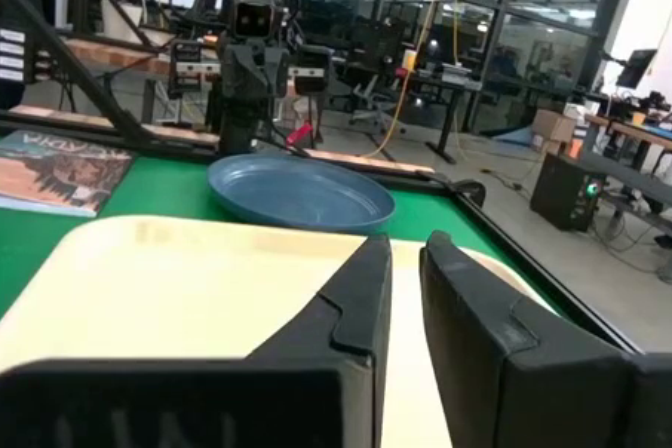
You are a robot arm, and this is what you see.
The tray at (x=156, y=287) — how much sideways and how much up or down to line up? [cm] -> left by 19.4 centimetres, down by 17.5 centimetres
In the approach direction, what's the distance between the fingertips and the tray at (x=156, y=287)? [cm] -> approximately 25.8 centimetres
